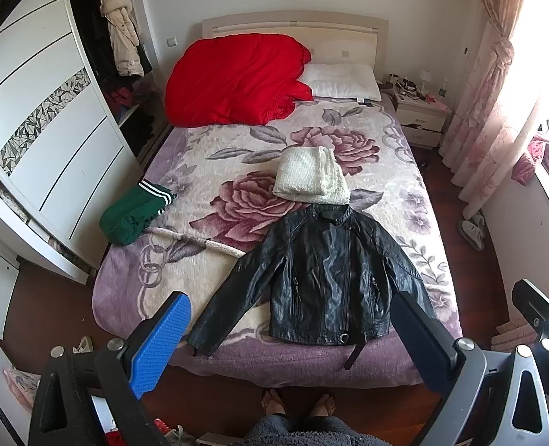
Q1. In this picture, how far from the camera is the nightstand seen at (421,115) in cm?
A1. Estimated at 136.1 cm.

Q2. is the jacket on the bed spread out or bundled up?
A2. spread out flat

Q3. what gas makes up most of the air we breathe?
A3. nitrogen

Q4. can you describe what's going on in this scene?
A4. it's a bedroom seen from above, with clothes laid out on a bed that has a floral cover. there's a nightstand and pink curtains on the right, and a white wardrobe on the left. someone's feet and dark-clothed legs show at the bottom, between blue and black gripper parts.

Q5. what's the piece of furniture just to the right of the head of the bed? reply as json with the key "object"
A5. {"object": "nightstand"}

